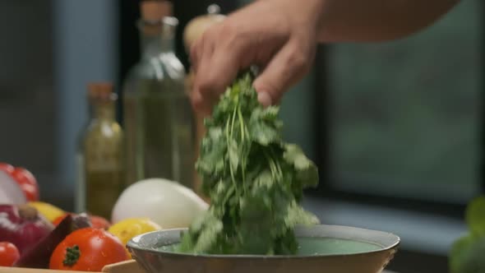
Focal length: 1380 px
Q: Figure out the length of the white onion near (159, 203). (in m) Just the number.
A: 0.1
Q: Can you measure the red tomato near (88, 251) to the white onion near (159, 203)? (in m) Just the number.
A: 0.3
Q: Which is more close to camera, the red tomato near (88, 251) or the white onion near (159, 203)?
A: red tomato
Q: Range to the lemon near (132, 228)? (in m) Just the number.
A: 1.6
